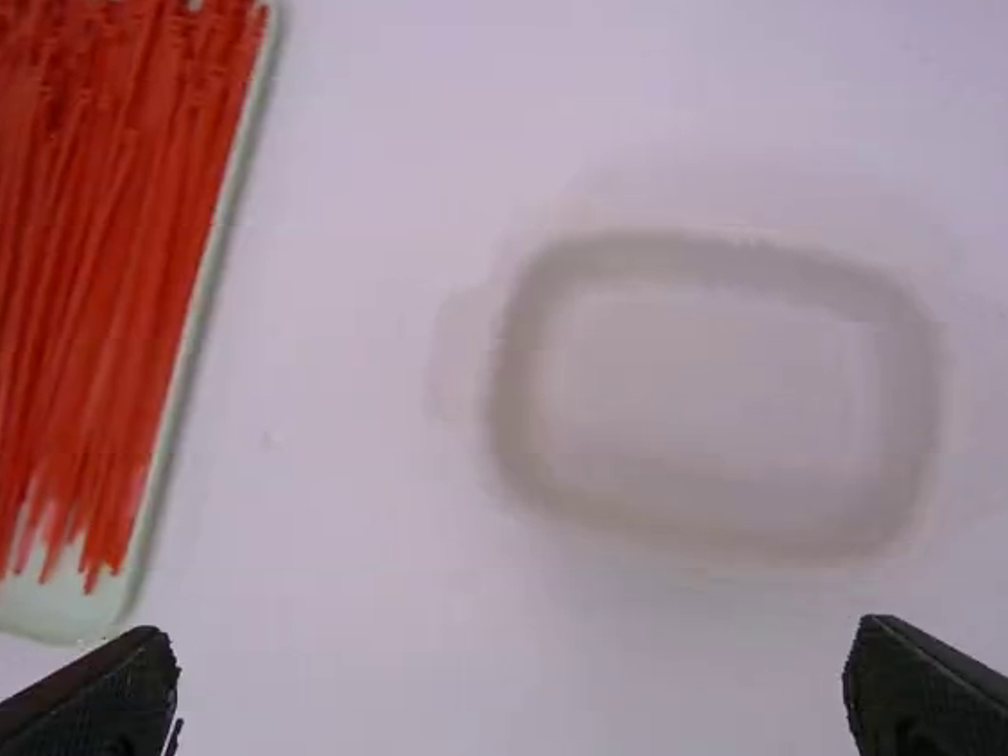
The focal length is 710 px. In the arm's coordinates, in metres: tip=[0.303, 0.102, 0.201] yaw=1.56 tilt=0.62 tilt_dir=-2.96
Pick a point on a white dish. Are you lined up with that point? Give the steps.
White dish: at (704, 262)
Where the gripper would land if lowered straight down: (585, 557)
Gap right in the image ≈ 0.059 m
Gap up in the image ≈ 0.134 m
Image right, in the arm's axes = (cos(yaw), sin(yaw)) = (cos(1.56), sin(1.56)) = (0.011, 1.000)
Image up, in the arm's axes = (-sin(yaw), cos(yaw)) = (-1.000, 0.011)
Move = gap right × image right + gap up × image up = 0.059 × (0.011, 1.000) + 0.134 × (-1.000, 0.011) = (-0.133, 0.060) m
Goal = tip + move = (0.303, 0.102) + (-0.133, 0.060) = (0.170, 0.162) m
Length of the move = √((-0.133)² + 0.060²) = 0.146 m
Lined up (within 0.02 m)? 0.146 ≥ 0.02, so no
